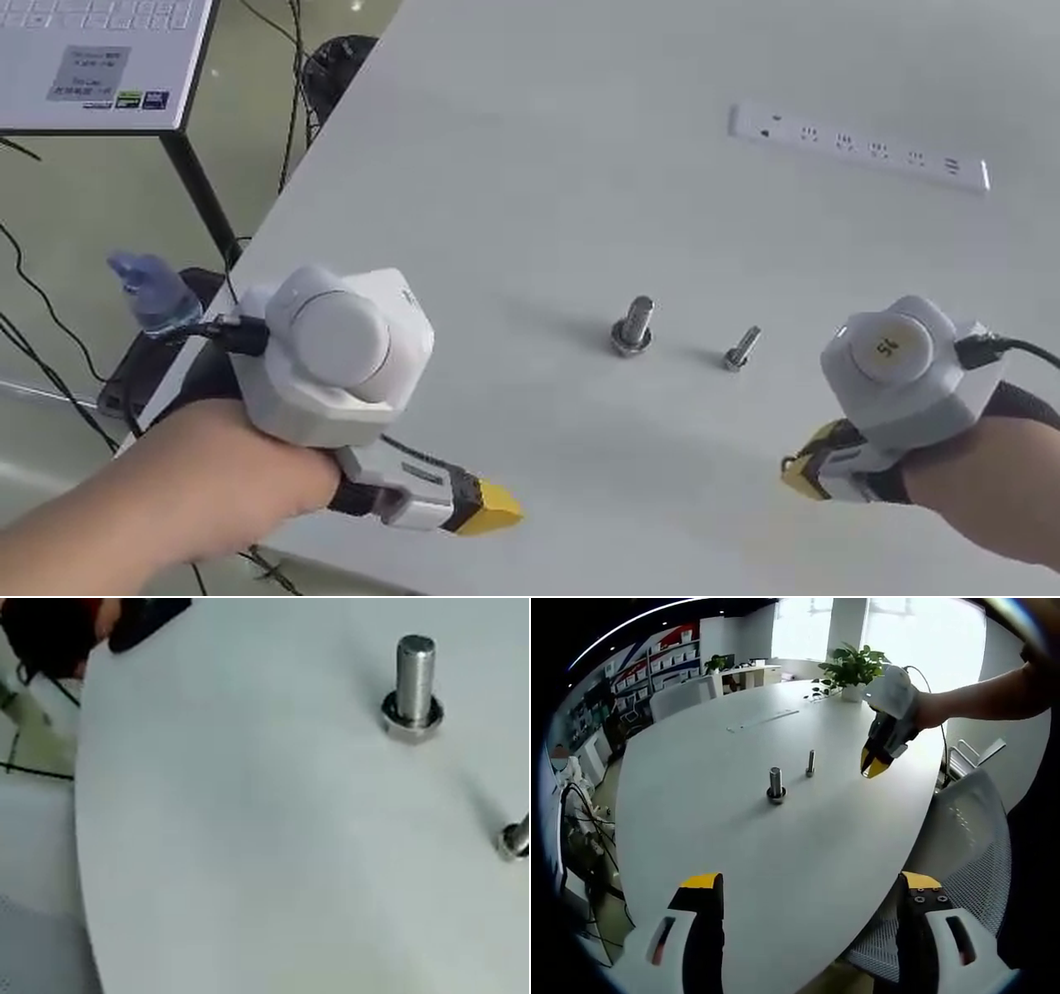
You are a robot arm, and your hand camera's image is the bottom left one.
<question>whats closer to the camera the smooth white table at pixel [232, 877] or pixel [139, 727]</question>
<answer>The smooth white table at pixel [232, 877].</answer>
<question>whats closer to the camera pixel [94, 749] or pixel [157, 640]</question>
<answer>Pixel [94, 749].</answer>
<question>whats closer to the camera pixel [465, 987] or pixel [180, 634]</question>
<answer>Pixel [465, 987].</answer>
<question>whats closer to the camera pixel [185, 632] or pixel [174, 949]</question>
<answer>Pixel [174, 949].</answer>
